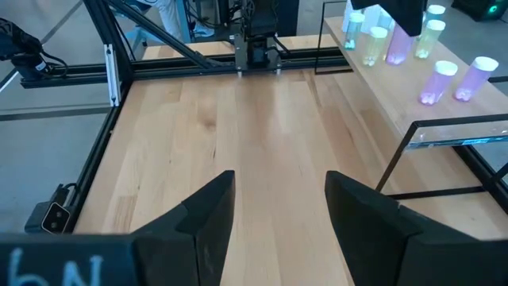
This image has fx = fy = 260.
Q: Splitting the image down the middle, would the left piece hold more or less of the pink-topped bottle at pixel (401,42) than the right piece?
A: less
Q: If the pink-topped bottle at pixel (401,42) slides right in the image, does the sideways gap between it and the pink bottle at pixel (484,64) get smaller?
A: yes
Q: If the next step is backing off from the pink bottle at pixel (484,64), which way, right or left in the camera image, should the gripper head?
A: left
